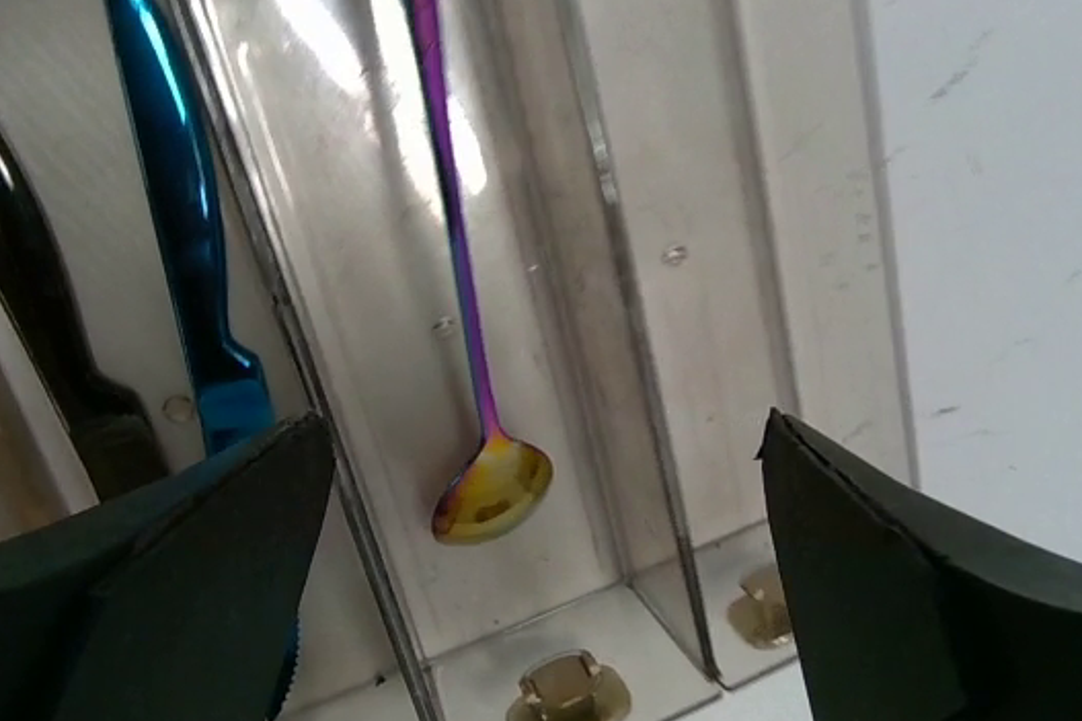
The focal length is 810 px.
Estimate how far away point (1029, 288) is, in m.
0.33
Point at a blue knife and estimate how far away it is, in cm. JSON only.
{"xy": [181, 183], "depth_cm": 21.2}
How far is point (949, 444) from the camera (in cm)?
33.1
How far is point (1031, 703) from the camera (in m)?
0.06
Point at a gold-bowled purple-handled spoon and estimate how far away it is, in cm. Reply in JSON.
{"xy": [462, 286], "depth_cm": 23.9}
